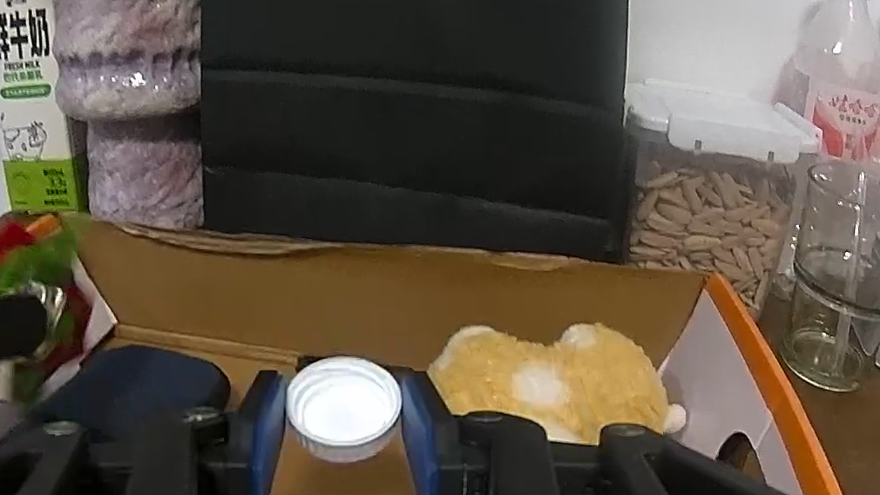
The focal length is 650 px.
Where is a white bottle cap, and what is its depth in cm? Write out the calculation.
Pixel: (345, 410)
Opposite edges: (344, 356), (344, 463)
Size in pixels = 463 - 356 = 107 px
True size ≈ 2.3 cm
Depth = focal length * true size / size in pixels = 650 * 2.3 / 107 = 14.0 cm
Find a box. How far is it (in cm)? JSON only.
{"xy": [396, 293], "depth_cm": 29.7}
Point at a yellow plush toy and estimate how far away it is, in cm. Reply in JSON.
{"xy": [552, 380], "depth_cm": 22.0}
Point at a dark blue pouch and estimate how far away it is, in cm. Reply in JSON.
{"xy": [134, 384], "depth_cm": 26.3}
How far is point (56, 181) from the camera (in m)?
0.511
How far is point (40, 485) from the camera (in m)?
0.070
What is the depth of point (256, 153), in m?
0.407
